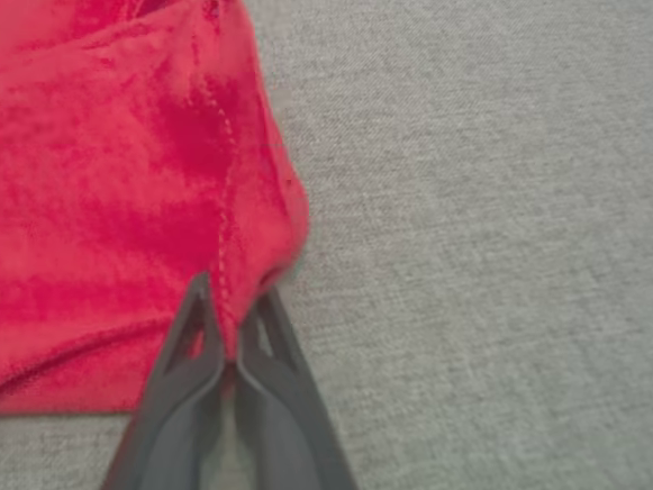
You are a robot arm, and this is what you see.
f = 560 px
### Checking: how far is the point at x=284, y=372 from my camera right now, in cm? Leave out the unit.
7.8

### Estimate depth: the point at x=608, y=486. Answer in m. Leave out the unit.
0.097

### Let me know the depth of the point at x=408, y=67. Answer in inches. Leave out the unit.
6.3

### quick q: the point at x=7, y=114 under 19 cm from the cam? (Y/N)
Y

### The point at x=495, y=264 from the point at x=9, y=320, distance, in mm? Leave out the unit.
95

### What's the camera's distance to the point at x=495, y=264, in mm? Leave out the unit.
121

